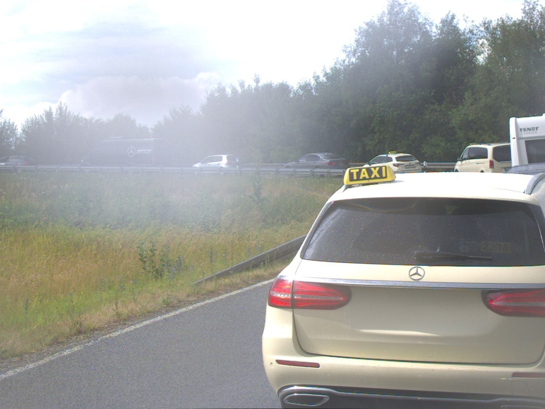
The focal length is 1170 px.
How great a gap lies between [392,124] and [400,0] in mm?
9741

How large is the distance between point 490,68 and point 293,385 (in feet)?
225

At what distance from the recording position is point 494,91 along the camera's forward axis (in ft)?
237

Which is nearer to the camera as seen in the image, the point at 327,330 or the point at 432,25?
the point at 327,330

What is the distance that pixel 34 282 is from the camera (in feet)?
51.6

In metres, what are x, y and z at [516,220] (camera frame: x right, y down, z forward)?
(1.19, 0.08, 5.69)

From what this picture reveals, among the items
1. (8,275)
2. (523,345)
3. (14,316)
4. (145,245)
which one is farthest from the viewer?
(145,245)

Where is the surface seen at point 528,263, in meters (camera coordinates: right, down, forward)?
(1.15, 0.26, 5.24)

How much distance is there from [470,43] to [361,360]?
7378cm

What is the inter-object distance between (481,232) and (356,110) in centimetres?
7195

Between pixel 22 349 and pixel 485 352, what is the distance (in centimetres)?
525

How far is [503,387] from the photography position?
5.50 m

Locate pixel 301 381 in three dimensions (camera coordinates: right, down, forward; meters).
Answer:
(0.15, 0.87, 5.77)

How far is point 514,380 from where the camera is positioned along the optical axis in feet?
18.2

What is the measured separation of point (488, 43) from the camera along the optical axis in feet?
261

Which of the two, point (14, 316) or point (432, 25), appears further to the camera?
point (432, 25)

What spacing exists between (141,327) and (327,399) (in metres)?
5.81

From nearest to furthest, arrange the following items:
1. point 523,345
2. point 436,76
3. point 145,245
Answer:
point 523,345 → point 145,245 → point 436,76

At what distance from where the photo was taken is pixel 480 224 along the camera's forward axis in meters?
5.64

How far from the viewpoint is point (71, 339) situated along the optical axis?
34.3 ft

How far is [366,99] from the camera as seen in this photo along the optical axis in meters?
77.0

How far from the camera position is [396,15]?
7915cm

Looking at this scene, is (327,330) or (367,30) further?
(367,30)
